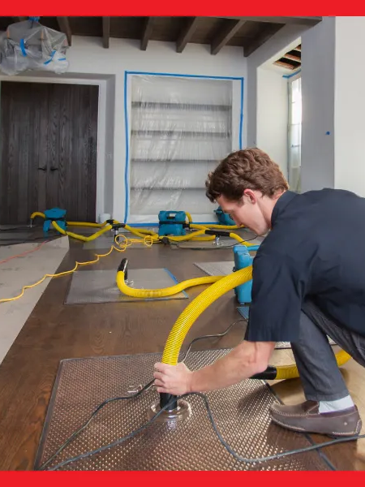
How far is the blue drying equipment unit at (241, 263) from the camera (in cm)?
293.8
